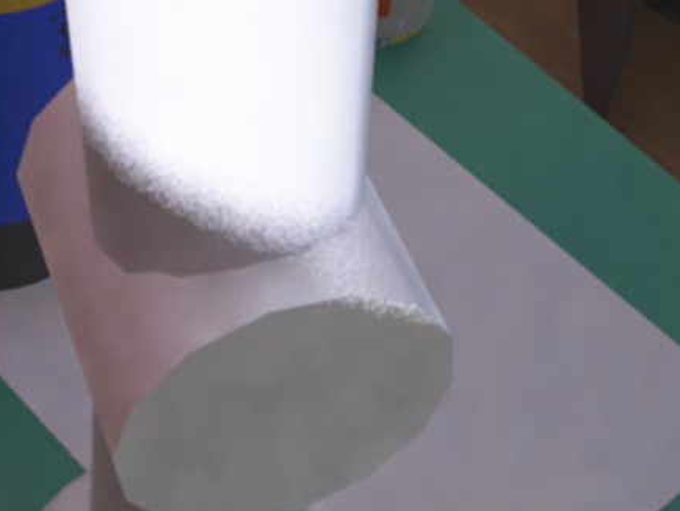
<question>What's the camera depth reading for pixel (38, 477)? Roughly is fine.</question>
<answer>Approximately 613 mm</answer>
<question>Does pixel (499, 229) fall at a range of less than 1000 mm from the camera?</question>
<answer>Yep</answer>
<question>Which is closer to where the photo was taken from, pixel (575, 242) or pixel (274, 217)?</question>
<answer>Pixel (274, 217)</answer>
<question>How far is pixel (217, 124) from me, looking through this camera? Roughly is fine.</question>
<answer>Approximately 344 mm</answer>
<question>Estimate the camera's range to pixel (94, 279). Roughly is fine.</question>
<answer>Approximately 401 mm</answer>
<question>In this picture, how far from the camera is pixel (386, 138)? Roughly is fine.</question>
<answer>Approximately 757 mm</answer>
<question>Please determine how far apart pixel (38, 477) and pixel (274, 217) are. Roughly is fine.</question>
<answer>Approximately 276 mm</answer>
